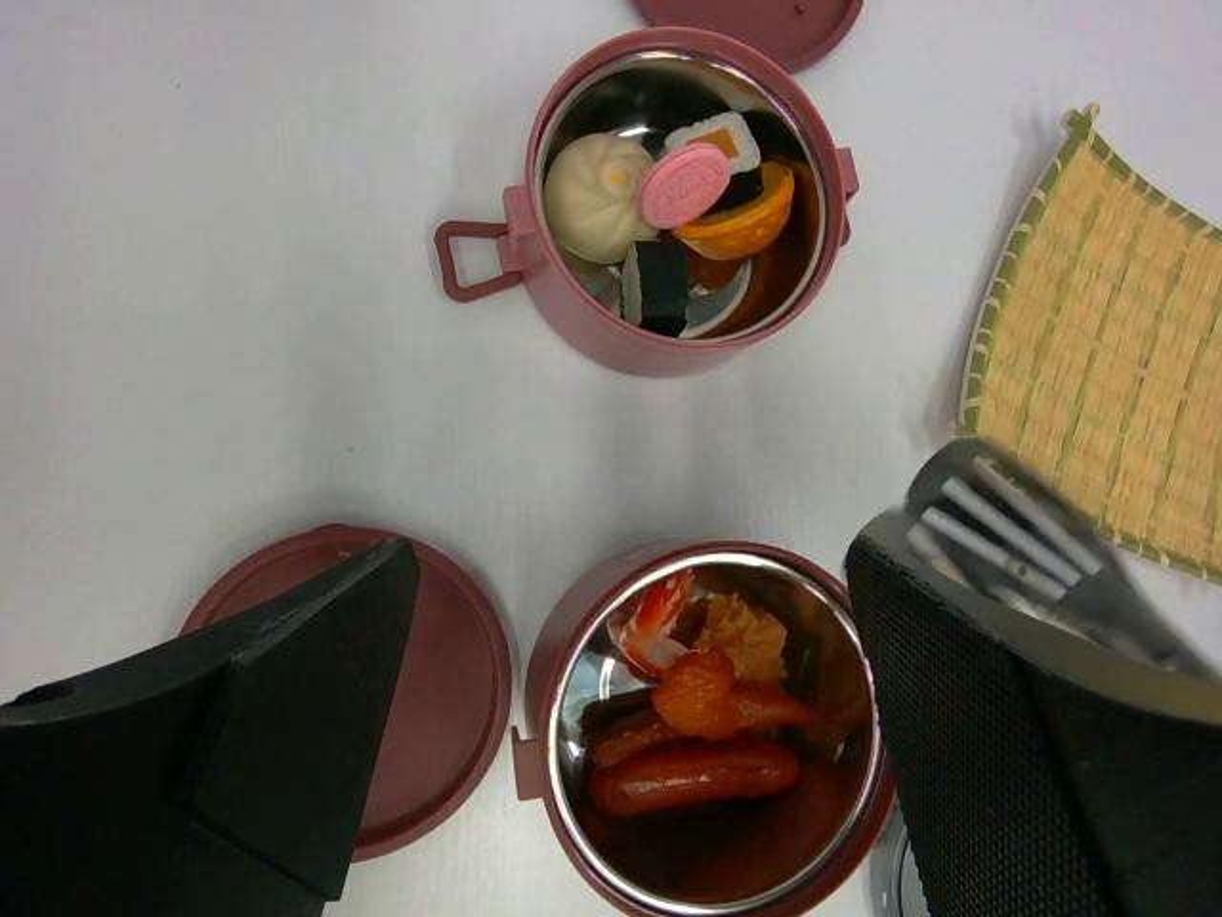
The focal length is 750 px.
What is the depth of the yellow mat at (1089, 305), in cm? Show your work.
True span ~ 22.9 cm
Opposite edges: (1089, 106), (1089, 514)
Apparent span = 514 - 106 = 408 px
Distance = focal length * true span / apparent span = 750 * 22.9 / 408 = 42.1 cm
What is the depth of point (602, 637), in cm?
34.3
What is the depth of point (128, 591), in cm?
32.0
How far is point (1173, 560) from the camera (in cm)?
42.0
